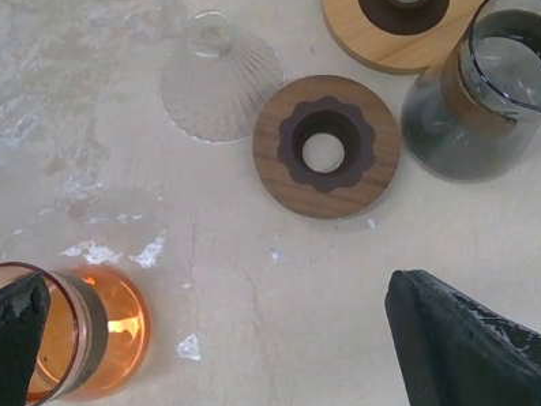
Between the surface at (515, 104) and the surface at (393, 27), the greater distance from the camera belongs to the surface at (393, 27).
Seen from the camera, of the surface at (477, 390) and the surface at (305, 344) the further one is the surface at (305, 344).
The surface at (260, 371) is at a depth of 395 mm.
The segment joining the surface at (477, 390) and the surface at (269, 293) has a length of 302 mm.
